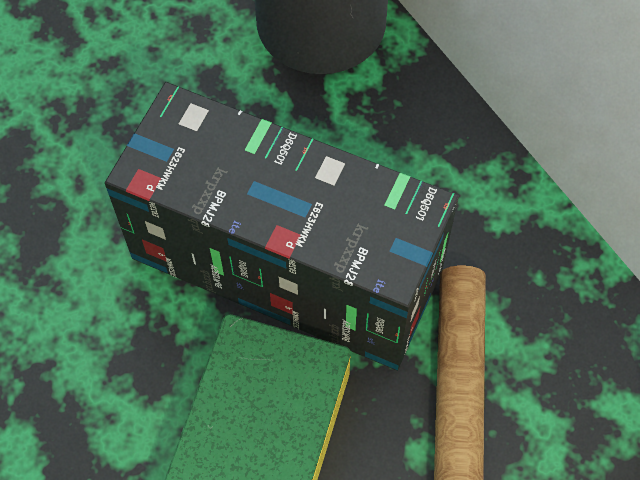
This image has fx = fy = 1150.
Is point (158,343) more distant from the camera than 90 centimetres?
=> no
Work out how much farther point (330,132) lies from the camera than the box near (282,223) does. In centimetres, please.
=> That's about 12.9 centimetres.
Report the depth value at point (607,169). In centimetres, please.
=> It's roughly 61.0 centimetres from the lens.
